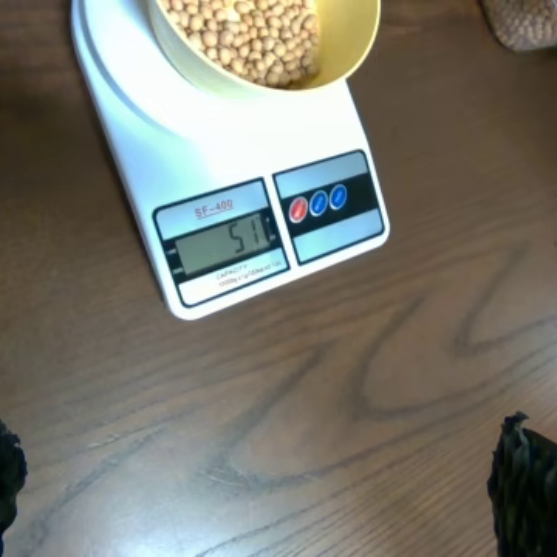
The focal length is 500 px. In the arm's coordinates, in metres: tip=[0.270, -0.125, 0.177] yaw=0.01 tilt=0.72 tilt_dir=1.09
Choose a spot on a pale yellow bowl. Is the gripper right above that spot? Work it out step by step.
Pale yellow bowl: pixel (341, 56)
Going straight down, the gripper lands at: (123, 394)
Offset right in the picture ≈ 0.090 m
Offset up in the picture ≈ 0.172 m
Picture right, in the arm's axes = (cos(yaw), sin(yaw)) = (cos(0.01), sin(0.01)) = (1.000, 0.010)
Picture up, in the arm's axes = (-sin(yaw), cos(yaw)) = (-0.010, 1.000)
Move = offset right × picture right + offset up × picture up = 0.090 × (1.000, 0.010) + 0.172 × (-0.010, 1.000) = (0.088, 0.173) m
New position = tip + move = (0.270, -0.125) + (0.088, 0.173) = (0.358, 0.048) m
Distance to move = √(0.088² + 0.173²) = 0.194 m
Lined up (within 0.02 m)? 0.194 ≥ 0.02, so no
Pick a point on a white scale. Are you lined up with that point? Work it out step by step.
White scale: pixel (248, 172)
Going straight down, the gripper lands at: (123, 394)
Offset right in the picture ≈ 0.059 m
Offset up in the picture ≈ 0.123 m
Picture right, in the arm's axes = (cos(yaw), sin(yaw)) = (cos(0.01), sin(0.01)) = (1.000, 0.010)
Picture up, in the arm's axes = (-sin(yaw), cos(yaw)) = (-0.010, 1.000)
Move = offset right × picture right + offset up × picture up = 0.059 × (1.000, 0.010) + 0.123 × (-0.010, 1.000) = (0.058, 0.124) m
New position = tip + move = (0.270, -0.125) + (0.058, 0.124) = (0.328, -0.001) m
Distance to move = √(0.058² + 0.124²) = 0.137 m
Lined up (within 0.02 m)? 0.137 ≥ 0.02, so no
